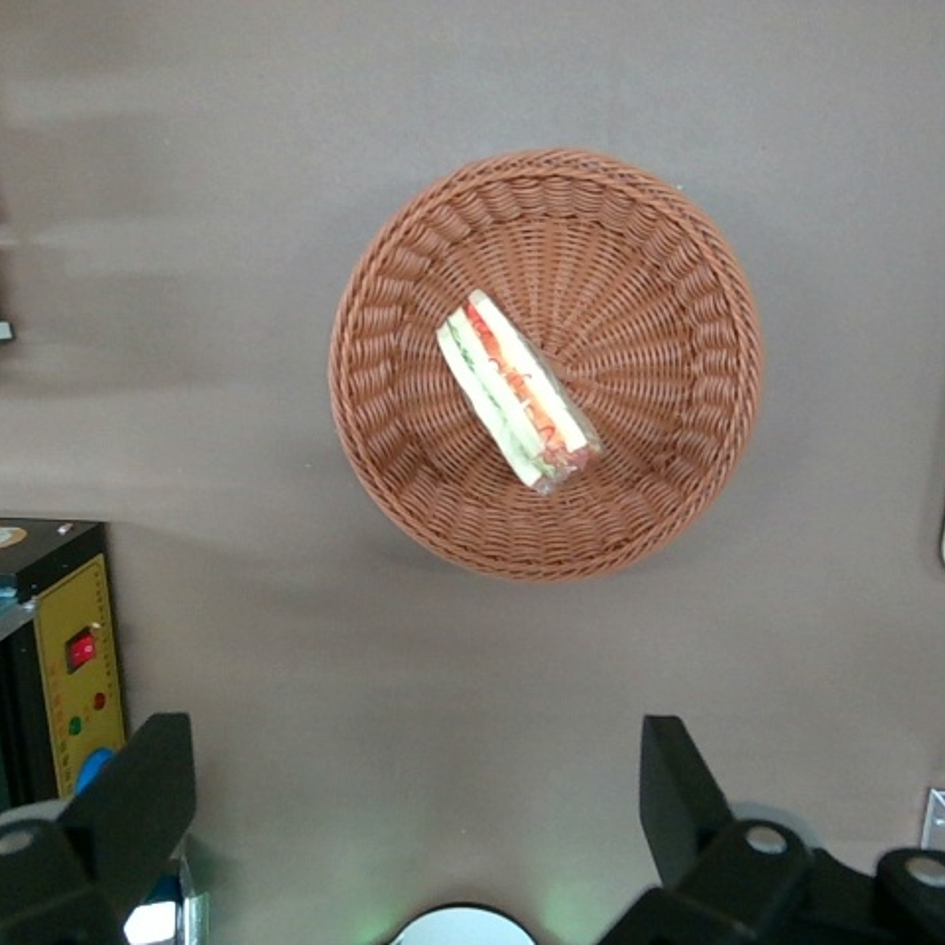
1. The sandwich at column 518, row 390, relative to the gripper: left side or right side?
Should be right.
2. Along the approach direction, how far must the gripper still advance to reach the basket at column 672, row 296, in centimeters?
40.0 cm forward.
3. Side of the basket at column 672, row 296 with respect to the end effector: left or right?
Right, no doubt.
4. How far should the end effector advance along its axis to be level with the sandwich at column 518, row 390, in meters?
0.331 m along the approach axis.
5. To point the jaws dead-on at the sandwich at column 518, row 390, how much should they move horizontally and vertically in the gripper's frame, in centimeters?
You'd move 3.8 cm right and 5.6 cm up.
